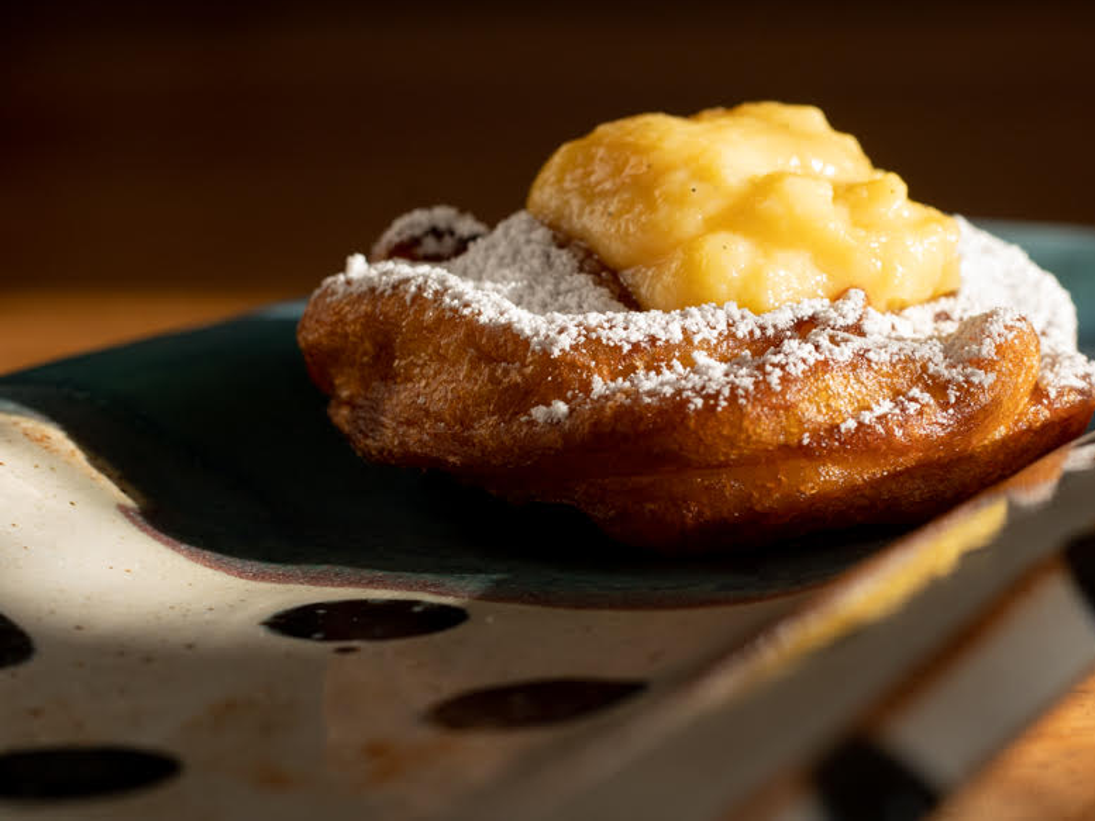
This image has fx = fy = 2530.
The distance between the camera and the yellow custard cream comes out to 28 cm.
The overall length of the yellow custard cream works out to 5 cm.
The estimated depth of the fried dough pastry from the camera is 26 cm.
